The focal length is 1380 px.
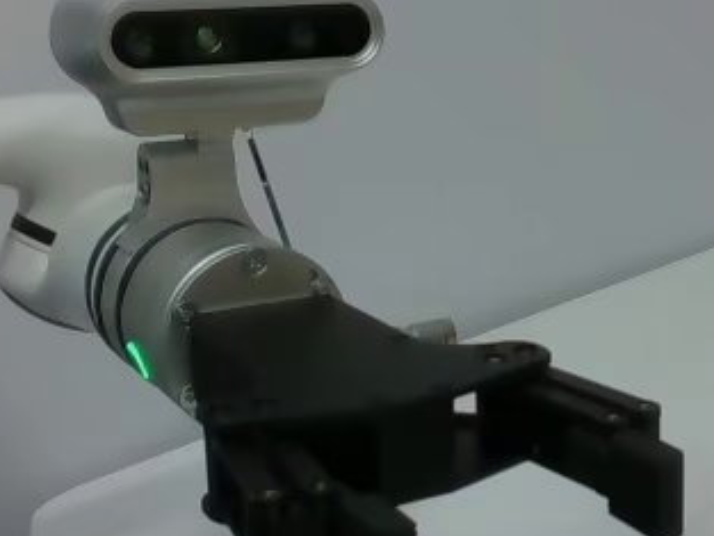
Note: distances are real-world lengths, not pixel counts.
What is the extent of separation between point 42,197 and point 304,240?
343 mm

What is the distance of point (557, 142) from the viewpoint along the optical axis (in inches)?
33.72

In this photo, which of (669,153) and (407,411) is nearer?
(407,411)

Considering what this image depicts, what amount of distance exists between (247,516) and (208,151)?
16.9cm

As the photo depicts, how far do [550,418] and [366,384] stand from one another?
48 mm

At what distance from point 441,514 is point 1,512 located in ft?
1.099

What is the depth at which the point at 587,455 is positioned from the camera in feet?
1.093

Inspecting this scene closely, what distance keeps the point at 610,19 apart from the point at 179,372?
524mm

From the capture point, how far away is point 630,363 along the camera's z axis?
72.4 centimetres

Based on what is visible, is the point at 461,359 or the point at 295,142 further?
the point at 295,142

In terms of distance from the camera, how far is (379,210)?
851 mm

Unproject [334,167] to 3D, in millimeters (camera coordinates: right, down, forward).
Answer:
(-14, -61, 843)

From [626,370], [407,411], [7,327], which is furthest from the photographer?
[7,327]

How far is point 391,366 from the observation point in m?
0.353

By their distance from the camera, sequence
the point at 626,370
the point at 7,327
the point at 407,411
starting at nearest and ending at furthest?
the point at 407,411, the point at 626,370, the point at 7,327

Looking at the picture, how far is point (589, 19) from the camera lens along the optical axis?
2.770ft

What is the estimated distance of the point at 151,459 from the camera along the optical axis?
83.4cm

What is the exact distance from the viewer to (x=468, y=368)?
35.0 centimetres

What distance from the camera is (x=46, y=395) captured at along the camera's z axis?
0.829 metres

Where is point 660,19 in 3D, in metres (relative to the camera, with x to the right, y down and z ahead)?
(0.189, -0.155, 0.851)

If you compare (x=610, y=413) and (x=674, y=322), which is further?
(x=674, y=322)

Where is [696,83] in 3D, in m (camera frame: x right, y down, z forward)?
(0.214, -0.117, 0.862)

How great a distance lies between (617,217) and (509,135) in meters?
0.089
